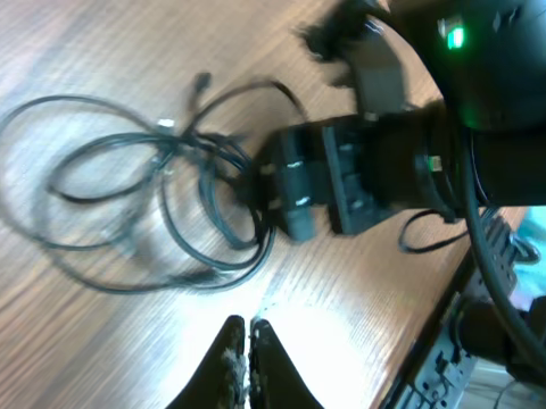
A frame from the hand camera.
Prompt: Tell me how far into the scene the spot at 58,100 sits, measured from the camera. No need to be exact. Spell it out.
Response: Twenty-nine centimetres

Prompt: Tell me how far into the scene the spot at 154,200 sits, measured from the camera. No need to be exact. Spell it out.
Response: Thirty-two centimetres

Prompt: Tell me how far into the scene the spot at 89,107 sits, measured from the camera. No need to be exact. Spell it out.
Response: Thirty centimetres

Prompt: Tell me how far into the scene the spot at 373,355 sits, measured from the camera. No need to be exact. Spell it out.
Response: Forty-two centimetres

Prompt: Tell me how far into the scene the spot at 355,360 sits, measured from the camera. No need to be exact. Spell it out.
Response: Forty-one centimetres

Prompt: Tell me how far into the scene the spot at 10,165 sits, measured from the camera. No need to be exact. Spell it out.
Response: Twenty-seven centimetres

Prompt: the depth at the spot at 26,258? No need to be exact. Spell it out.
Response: Twenty-eight centimetres

